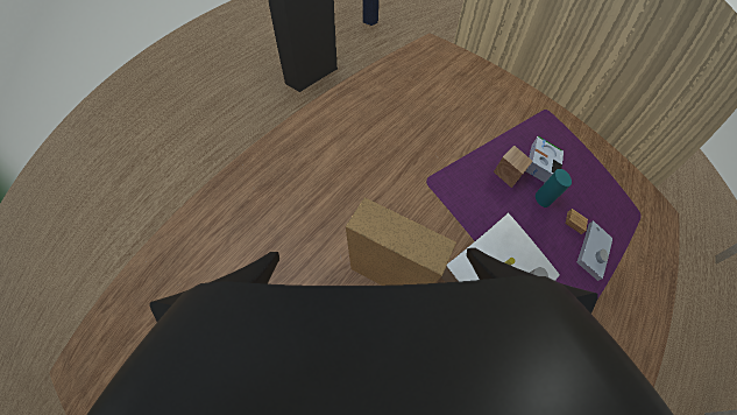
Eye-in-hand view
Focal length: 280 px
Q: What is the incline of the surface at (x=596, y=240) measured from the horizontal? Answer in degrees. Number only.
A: 0
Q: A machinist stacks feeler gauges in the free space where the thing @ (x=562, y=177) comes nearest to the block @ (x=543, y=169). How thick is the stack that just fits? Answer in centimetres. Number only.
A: 2.4
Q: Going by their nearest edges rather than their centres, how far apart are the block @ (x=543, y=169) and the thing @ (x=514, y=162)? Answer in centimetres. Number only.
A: 1.5
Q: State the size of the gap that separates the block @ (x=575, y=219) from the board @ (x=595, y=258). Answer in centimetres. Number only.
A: 1.0
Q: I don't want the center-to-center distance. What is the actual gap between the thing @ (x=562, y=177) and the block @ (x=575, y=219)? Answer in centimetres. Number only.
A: 4.2
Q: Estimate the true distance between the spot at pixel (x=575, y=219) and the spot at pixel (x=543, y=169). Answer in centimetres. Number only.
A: 11.3
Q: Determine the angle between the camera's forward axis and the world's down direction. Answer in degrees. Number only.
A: 28
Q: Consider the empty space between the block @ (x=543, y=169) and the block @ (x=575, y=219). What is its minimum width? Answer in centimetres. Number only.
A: 5.8
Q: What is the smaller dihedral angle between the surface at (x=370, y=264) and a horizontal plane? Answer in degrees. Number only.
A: 90
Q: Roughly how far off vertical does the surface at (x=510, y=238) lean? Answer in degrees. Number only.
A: 90
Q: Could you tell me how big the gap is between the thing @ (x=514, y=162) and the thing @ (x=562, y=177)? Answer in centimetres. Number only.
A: 4.2
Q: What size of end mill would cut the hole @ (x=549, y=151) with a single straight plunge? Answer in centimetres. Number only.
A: 3.3
